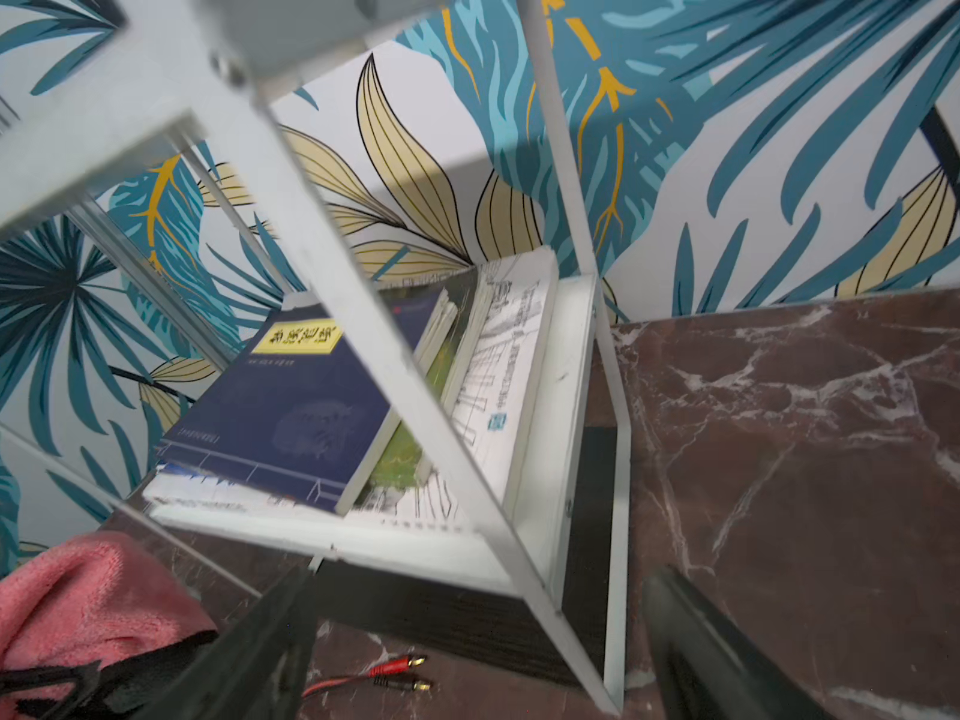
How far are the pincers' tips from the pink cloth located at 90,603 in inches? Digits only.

12.9

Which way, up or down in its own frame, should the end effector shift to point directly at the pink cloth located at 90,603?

down

